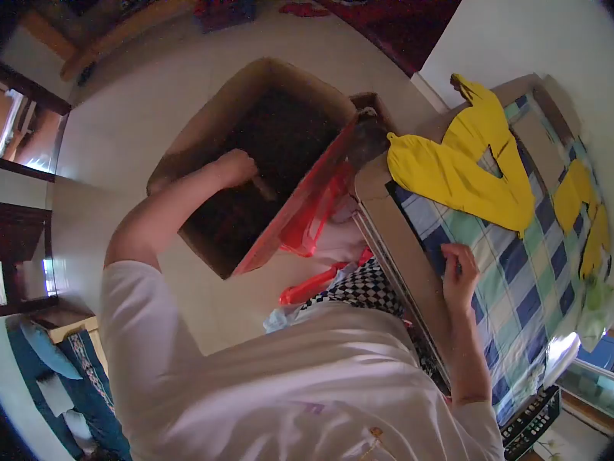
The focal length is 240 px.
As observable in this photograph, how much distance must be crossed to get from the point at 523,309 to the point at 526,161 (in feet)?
1.155

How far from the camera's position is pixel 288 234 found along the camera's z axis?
64.8 centimetres

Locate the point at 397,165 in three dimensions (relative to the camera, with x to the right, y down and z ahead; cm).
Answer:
(15.3, -11.1, 37.0)

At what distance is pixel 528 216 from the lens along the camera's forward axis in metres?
0.352

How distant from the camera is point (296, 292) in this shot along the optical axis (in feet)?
3.303

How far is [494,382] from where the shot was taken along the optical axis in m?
0.347

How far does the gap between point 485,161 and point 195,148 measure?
57.3cm

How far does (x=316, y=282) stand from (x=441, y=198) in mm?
732

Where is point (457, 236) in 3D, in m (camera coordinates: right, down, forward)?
(0.271, 0.012, 0.364)

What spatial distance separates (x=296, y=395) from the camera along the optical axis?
7.16 inches

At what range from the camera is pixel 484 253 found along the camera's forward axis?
14.05 inches

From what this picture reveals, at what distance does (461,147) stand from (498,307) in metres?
0.343

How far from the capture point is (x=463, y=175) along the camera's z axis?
0.366 meters

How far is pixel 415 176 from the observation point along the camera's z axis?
368 millimetres

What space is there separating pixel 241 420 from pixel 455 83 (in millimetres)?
719

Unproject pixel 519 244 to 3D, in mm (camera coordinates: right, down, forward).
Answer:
(457, 33, 353)

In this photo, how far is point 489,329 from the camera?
1.158ft

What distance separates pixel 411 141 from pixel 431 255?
20.5 cm
